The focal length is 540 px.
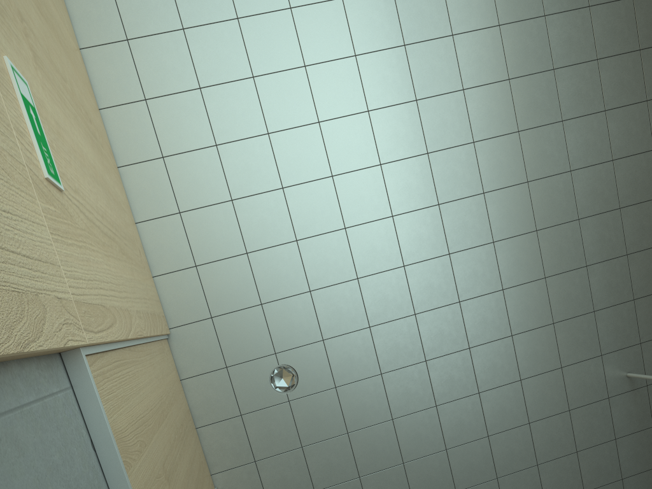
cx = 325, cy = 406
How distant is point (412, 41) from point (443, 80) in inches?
11.6

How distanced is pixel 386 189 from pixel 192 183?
3.95 feet

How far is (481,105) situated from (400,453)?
91.9 inches

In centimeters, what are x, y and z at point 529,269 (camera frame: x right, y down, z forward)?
(139, -94, 371)

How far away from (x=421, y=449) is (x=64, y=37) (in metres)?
3.05

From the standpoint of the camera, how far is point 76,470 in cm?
123

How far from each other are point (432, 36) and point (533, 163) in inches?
40.3

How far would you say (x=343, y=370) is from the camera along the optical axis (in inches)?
141

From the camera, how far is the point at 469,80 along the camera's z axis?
345 cm

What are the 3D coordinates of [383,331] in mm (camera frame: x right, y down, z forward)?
(382, -498, 3589)

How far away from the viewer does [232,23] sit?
3.16 m

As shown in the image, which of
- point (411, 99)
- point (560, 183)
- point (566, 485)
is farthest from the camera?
point (566, 485)

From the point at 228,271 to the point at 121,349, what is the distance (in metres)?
1.60

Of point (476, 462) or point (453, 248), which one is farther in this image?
point (476, 462)

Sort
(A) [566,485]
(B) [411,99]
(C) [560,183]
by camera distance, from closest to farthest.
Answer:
(B) [411,99] → (C) [560,183] → (A) [566,485]

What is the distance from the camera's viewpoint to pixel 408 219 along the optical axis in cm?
351

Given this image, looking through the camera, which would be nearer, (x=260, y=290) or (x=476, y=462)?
(x=260, y=290)

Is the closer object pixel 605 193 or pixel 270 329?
pixel 270 329

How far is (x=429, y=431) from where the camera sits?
3750mm

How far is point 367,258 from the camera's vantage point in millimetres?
3498

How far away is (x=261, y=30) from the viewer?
126 inches

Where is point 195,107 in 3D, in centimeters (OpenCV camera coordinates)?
(-77, -176, 319)

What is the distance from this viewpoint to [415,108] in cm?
342
